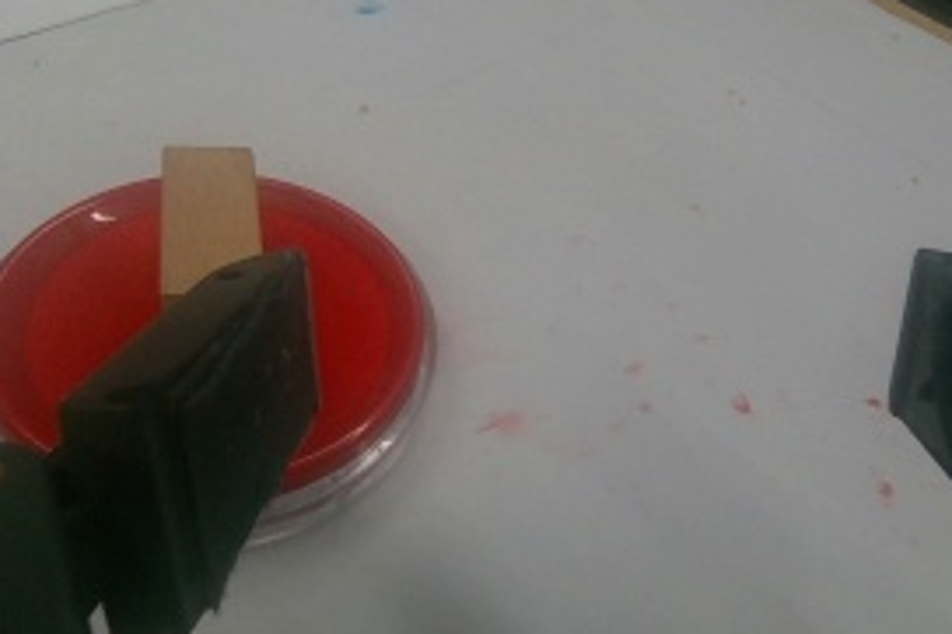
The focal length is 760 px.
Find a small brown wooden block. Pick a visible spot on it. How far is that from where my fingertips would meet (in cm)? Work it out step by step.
Where the fingertips would meet: pixel (604, 313), depth ≈ 11.2 cm
Small brown wooden block: pixel (208, 190), depth ≈ 12.7 cm
Forward = object depth − fingertip depth = 12.7 − 11.2 = 1.5 cm
Right of the fingertips ≈ -6.5 cm
Down from the fingertips ≈ -2.0 cm
Distance = √(forward² + right² + down²) = √(1.5² + (-6.5)² + (-2.0)²) = 7.0 cm
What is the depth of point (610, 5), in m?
0.319
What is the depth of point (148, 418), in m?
0.061
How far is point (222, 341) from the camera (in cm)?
7.3
